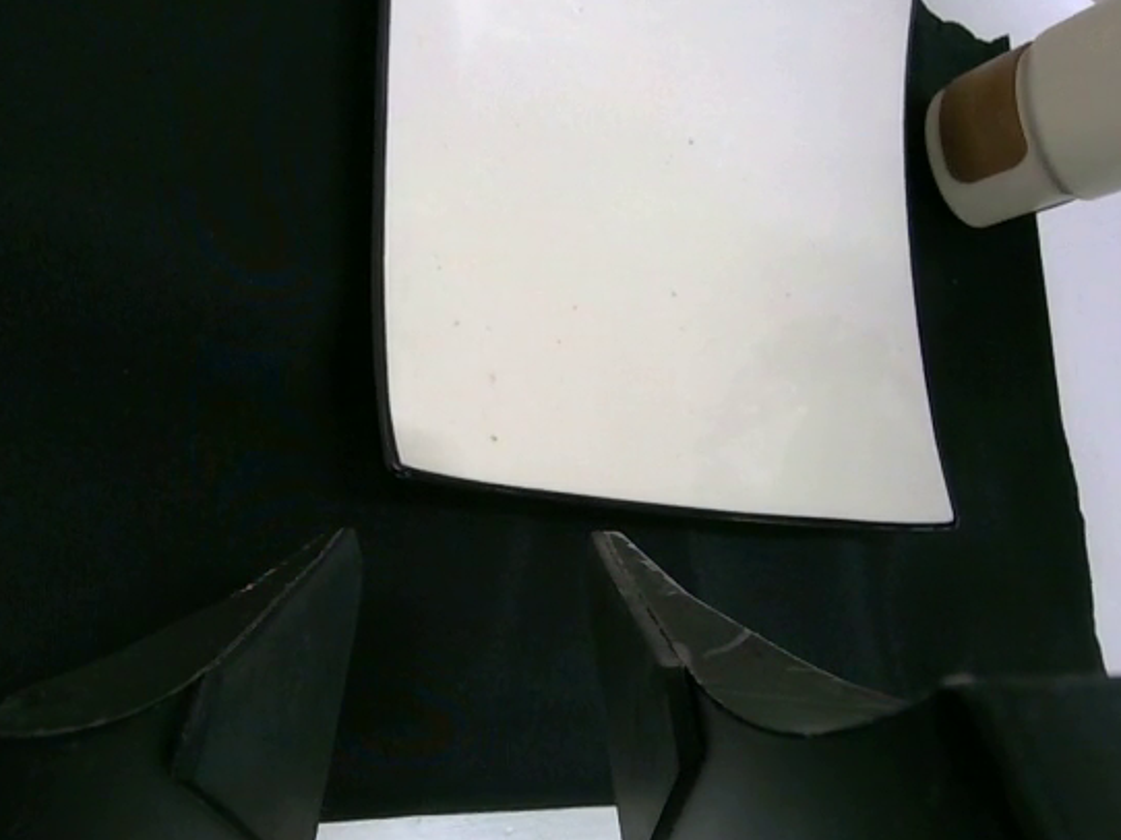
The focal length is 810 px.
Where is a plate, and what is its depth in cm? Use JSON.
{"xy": [656, 224], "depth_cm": 23.1}
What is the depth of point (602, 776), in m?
0.209
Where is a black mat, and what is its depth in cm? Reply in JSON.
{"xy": [118, 327], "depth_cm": 16.2}
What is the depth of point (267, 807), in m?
0.096
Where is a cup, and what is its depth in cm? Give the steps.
Pixel: (1070, 100)
Endpoints: (1034, 40), (1117, 191)
Size in the image = sqrt((1117 - 1034)^2 + (191 - 40)^2) = 172 px
Real size: about 6.7 cm
Distance = focal length * real size / size in the image = 810 * 6.7 / 172 = 31.6 cm
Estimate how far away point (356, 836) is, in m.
0.180
